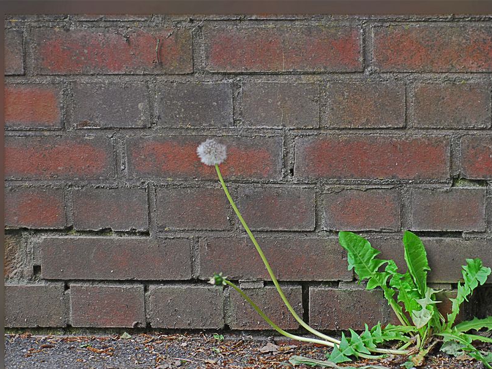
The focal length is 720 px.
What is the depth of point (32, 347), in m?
0.977
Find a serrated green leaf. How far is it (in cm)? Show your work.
Location: (467, 285)
Edge pixels: (445, 327), (481, 260)
Size in the image = √((481 - 445)² + (327 - 260)²) = 76 px
True size ≈ 10.1 cm
Depth = focal length × true size / size in the image = 720 × 10.1 / 76 = 95.7 cm
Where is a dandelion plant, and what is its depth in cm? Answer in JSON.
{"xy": [398, 298], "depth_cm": 94.8}
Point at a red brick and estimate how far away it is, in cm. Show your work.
Location: (112, 51)
Edge pixels: (32, 51), (192, 51)
Size in the image = 192 - 32 = 160 px
True size ≈ 21.5 cm
Depth = focal length × true size / size in the image = 720 × 21.5 / 160 = 96.8 cm
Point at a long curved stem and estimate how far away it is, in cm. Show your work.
Location: (268, 266)
Edge pixels: (215, 165), (331, 345)
Size in the image = √((331 - 215)² + (345 - 165)²) = 214 px
True size ≈ 28.5 cm
Depth = focal length × true size / size in the image = 720 × 28.5 / 214 = 95.9 cm
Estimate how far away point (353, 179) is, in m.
0.967
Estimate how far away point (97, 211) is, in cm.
98.5
